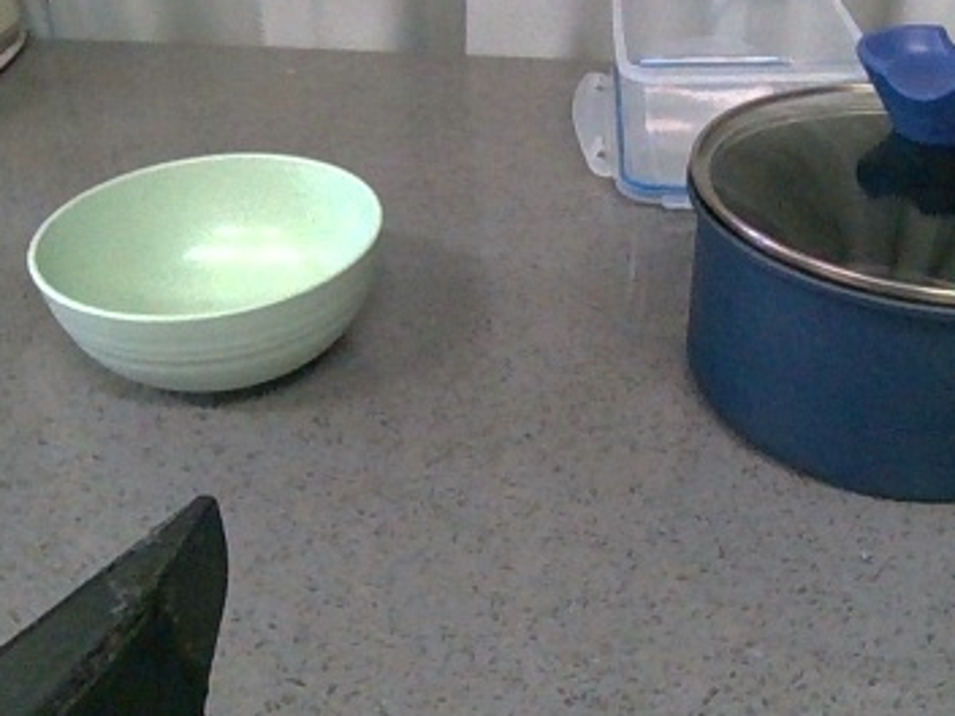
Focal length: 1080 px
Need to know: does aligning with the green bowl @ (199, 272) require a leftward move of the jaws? Yes
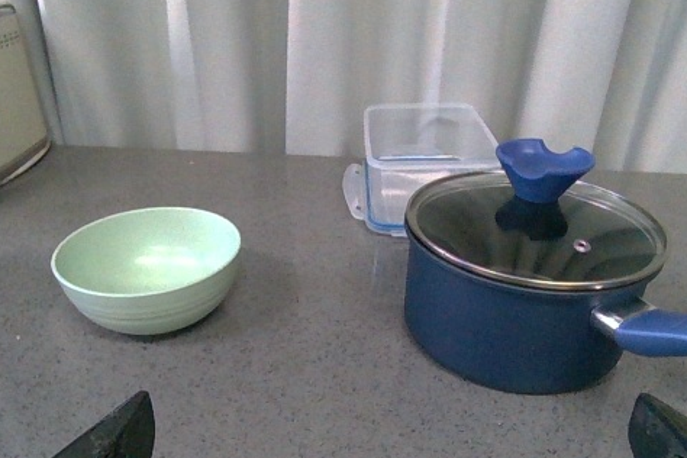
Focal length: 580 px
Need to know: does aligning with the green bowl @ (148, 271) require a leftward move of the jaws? Yes
